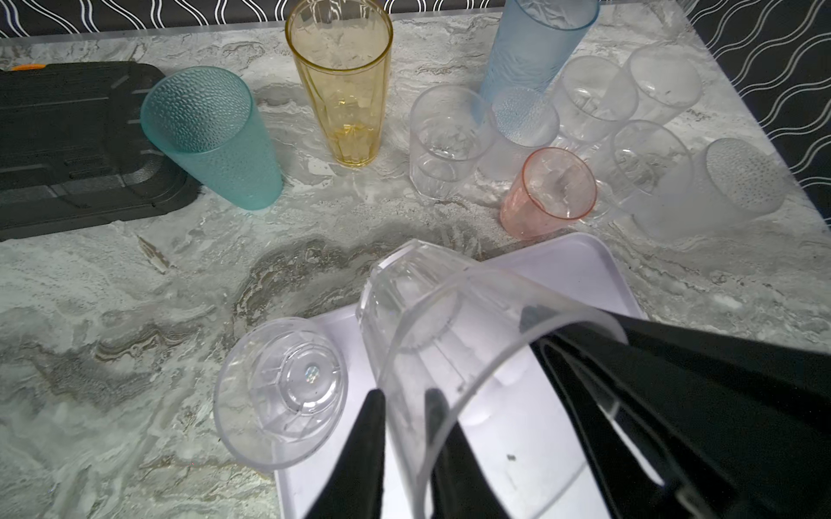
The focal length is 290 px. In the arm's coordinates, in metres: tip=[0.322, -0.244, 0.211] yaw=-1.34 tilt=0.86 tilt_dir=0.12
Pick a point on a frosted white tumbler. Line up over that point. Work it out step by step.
Frosted white tumbler: at (719, 189)
Going straight down, the gripper lands at: (409, 409)
Error right in the picture ≈ 0.319 m
Error up in the picture ≈ 0.163 m
Picture right, in the arm's axes = (cos(yaw), sin(yaw)) = (cos(-1.34), sin(-1.34)) = (0.229, -0.973)
Picture up, in the arm's axes = (-sin(yaw), cos(yaw)) = (0.973, 0.229)
Move = error right * picture right + error up * picture up = 0.319 * (0.229, -0.973) + 0.163 * (0.973, 0.229) = (0.232, -0.273) m
New position = tip + move = (0.322, -0.244) + (0.232, -0.273) = (0.554, -0.517) m
Length of the move = sqrt(0.232^2 + (-0.273)^2) = 0.358 m
Already lined up (within 0.02 m)? 0.358 >= 0.02, so no
